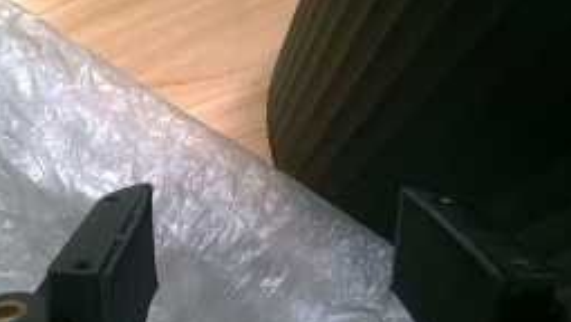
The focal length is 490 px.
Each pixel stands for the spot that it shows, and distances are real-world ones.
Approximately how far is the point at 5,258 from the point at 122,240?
0.074m

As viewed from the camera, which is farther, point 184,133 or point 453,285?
point 184,133

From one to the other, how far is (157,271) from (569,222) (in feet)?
0.323

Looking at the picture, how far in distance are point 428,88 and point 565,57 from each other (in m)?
0.029

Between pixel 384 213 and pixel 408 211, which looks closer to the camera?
pixel 408 211

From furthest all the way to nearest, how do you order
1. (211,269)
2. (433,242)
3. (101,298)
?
(211,269) → (433,242) → (101,298)

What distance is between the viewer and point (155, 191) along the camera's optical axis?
0.135 meters

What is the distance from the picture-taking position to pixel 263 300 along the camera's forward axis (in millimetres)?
129

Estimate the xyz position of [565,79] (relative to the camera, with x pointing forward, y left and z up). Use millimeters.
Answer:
(94, -50, 15)

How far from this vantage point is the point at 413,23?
0.115m

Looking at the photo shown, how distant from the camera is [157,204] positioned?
0.134m

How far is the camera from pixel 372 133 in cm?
13.0

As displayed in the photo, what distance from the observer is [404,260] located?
0.329 ft

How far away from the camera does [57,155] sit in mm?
133

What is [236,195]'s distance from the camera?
0.137 meters

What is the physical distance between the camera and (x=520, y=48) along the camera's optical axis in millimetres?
98

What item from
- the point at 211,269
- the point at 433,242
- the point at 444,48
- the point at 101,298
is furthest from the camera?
the point at 211,269

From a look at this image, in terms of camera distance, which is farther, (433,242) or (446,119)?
(446,119)

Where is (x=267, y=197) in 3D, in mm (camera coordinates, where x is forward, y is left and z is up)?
(138, 5, -11)

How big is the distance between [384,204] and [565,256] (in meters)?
0.053

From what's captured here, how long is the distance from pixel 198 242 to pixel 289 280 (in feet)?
0.089

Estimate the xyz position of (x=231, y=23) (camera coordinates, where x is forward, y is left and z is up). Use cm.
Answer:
(23.1, 2.6, 6.4)

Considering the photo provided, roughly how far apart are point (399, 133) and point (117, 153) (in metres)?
0.078
